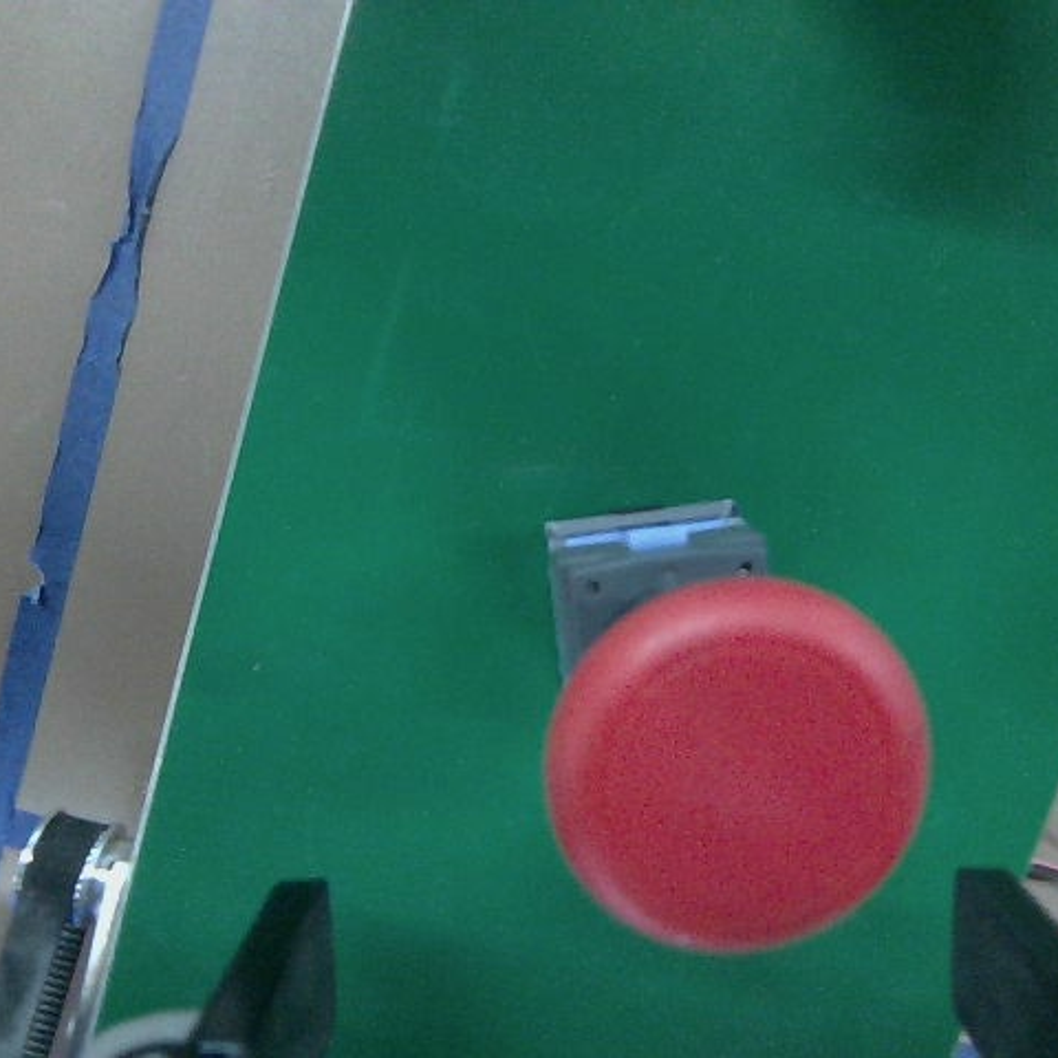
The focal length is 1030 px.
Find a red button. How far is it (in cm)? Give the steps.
Pixel: (739, 743)
Opposite edges: (547, 764), (926, 764)
Span in pixels = 926 - 547 = 379 px
Physical span ≈ 4.7 cm
Distance = focal length * physical span / span in pixels = 1030 * 4.7 / 379 = 12.8 cm
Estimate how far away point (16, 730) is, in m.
0.24
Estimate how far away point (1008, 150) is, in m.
0.16
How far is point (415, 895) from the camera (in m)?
0.17
